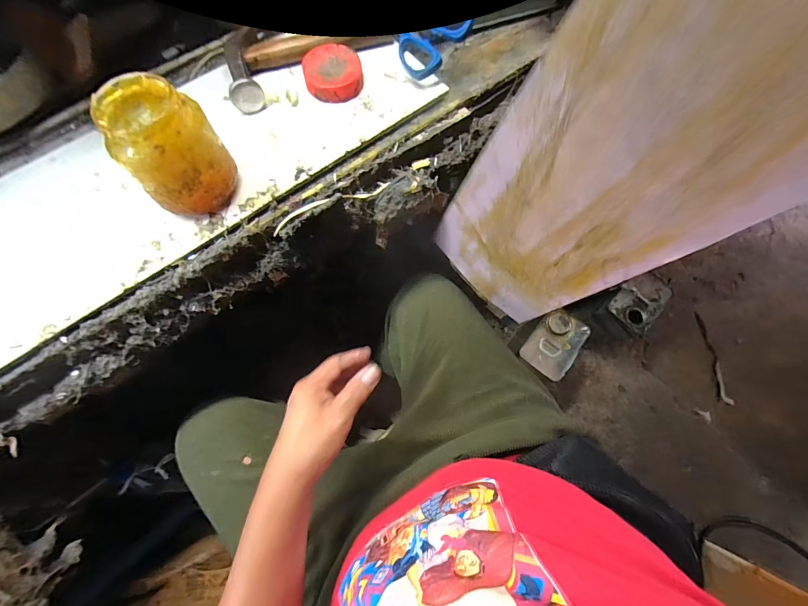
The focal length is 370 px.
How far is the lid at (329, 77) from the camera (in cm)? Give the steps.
Edges: (303, 73), (363, 73)
Physical span ≈ 6.8 cm
Span in pixels = 363 − 303 = 60 px
Distance from the camera = focal length × physical span / span in pixels = 370 × 6.8 / 60 = 41.9 cm
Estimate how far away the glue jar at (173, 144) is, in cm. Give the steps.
Edges: (106, 82), (229, 204)
Physical span ≈ 15.3 cm
Span in pixels = √((229 − 106)² + (204 − 82)²) = 173 px
Distance from the camera = focal length × physical span / span in pixels = 370 × 15.3 / 173 = 32.7 cm
